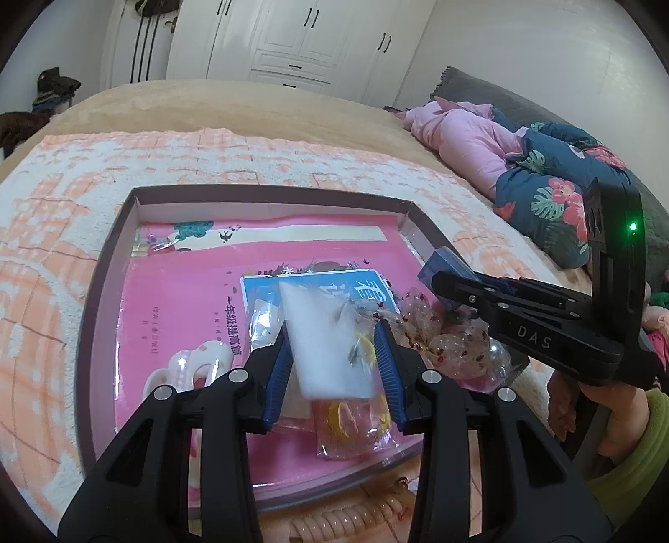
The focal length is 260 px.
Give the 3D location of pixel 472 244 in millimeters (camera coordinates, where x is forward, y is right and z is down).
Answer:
(349, 209, -33)

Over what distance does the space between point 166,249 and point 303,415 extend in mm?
162

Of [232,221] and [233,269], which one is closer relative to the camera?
[233,269]

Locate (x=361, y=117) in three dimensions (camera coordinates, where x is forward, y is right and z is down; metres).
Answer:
(0.971, 0.115, -0.639)

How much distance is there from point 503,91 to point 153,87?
2074mm

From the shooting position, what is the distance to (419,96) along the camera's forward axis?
2083 millimetres

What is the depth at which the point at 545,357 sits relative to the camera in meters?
0.09

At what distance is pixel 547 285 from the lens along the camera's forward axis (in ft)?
0.52

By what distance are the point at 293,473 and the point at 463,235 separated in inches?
14.57

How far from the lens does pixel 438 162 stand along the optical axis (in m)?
0.80

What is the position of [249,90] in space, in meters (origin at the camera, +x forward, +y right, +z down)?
(0.870, -0.361, -0.752)

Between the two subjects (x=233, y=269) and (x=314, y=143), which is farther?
(x=314, y=143)

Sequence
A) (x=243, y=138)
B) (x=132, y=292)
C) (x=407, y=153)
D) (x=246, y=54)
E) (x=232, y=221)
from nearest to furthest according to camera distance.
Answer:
1. (x=132, y=292)
2. (x=232, y=221)
3. (x=243, y=138)
4. (x=407, y=153)
5. (x=246, y=54)

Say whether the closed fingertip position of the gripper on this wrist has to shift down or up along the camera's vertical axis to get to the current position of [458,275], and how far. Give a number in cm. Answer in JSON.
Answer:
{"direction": "up", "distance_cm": 2.8}

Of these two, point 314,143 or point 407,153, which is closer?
point 314,143

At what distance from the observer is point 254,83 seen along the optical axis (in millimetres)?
1059

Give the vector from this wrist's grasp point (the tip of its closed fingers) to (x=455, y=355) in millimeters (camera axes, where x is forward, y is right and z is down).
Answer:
(20, 81, 25)

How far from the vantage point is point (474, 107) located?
3.958 feet

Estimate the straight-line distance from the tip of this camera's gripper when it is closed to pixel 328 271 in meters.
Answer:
0.09

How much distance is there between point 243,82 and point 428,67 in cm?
193.7

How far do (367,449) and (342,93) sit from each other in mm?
2776

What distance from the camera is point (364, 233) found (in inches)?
10.89

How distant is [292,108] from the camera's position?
0.71 meters

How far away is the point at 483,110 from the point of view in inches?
46.45

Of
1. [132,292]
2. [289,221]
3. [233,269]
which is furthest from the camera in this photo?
[289,221]

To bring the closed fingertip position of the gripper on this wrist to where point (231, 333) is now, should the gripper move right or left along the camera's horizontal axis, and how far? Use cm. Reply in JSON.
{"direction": "left", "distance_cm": 6.5}

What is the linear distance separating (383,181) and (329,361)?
1.191 ft
